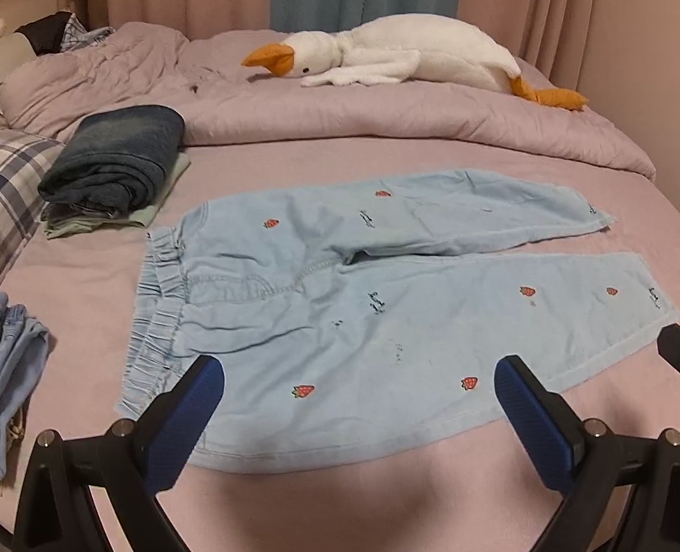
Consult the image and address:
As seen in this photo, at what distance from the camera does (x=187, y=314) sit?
295 millimetres

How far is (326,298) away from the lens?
31.8 cm

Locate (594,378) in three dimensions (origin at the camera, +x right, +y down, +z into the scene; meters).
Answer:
(0.272, 0.114, 0.259)

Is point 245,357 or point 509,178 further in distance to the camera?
point 509,178

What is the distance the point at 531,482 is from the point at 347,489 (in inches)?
6.10

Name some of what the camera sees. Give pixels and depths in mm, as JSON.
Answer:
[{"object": "rolled duvet", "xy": [362, 117], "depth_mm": 513}, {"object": "white goose plush", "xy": [415, 54], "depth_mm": 579}]

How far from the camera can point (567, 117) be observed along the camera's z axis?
1.902 ft

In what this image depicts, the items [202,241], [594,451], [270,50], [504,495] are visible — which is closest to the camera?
[594,451]

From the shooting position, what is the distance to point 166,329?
28.2 cm

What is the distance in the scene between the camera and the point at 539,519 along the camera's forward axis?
172 millimetres

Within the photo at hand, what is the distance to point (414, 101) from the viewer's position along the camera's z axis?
1.722 ft

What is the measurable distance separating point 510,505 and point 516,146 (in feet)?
1.993

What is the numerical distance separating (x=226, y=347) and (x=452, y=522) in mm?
239

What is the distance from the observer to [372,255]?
36.5 centimetres

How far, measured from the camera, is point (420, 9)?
2.850 ft

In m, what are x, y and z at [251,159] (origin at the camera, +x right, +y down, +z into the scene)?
(-0.144, -0.187, 0.490)

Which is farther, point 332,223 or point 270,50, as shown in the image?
point 270,50

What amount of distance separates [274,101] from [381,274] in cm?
38.1
